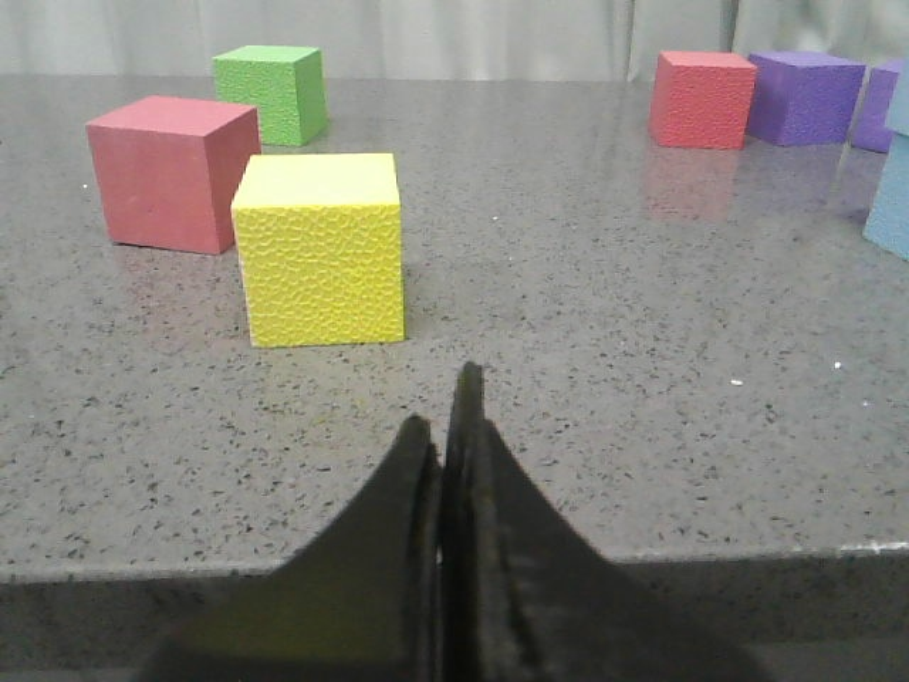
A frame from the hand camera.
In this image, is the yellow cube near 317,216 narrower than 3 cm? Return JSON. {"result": false}
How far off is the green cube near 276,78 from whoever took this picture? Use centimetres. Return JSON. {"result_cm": 49.4}
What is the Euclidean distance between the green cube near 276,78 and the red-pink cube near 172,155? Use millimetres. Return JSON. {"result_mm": 190}
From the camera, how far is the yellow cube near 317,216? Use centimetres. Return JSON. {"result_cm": 25.2}
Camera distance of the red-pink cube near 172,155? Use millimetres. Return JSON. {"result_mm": 328}
